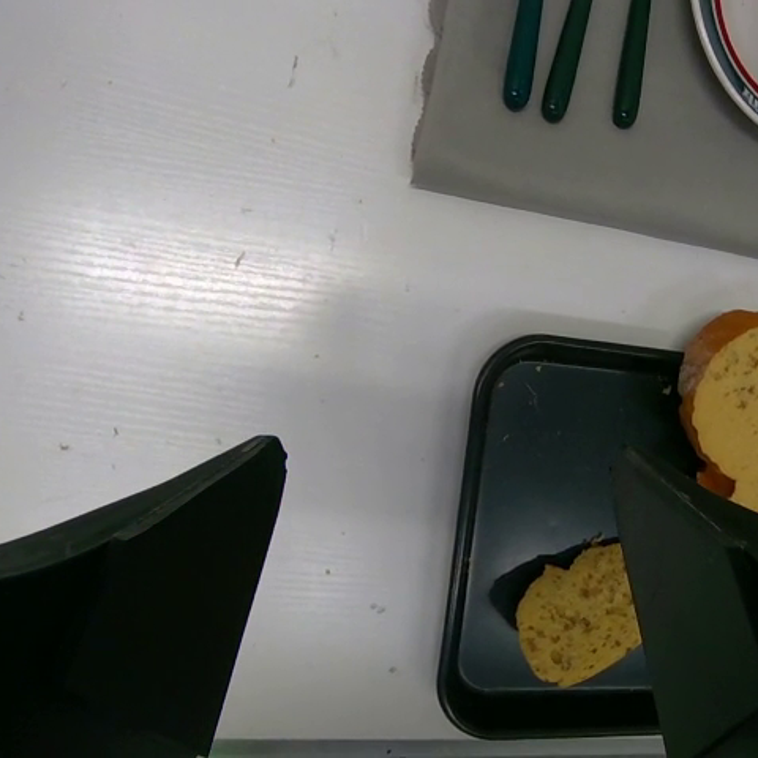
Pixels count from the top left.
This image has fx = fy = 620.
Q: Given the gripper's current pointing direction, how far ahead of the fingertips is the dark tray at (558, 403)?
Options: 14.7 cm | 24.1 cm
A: 14.7 cm
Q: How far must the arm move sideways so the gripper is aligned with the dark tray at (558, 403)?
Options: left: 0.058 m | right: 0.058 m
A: right: 0.058 m
